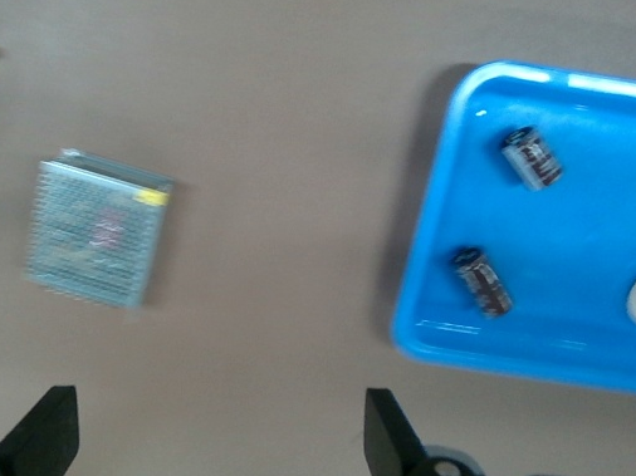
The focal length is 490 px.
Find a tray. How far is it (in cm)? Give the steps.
Pixel: (436, 239)
Edge pixels: (518, 375), (564, 69)
Size in pixels = √((564 − 518)² + (375 − 69)²) = 309 px
Actual size ≈ 26.7 cm
Depth = focal length × actual size / size in pixels = 490 × 26.7 / 309 = 42.3 cm
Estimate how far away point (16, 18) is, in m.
0.400
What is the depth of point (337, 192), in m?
0.433
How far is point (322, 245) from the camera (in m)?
0.448
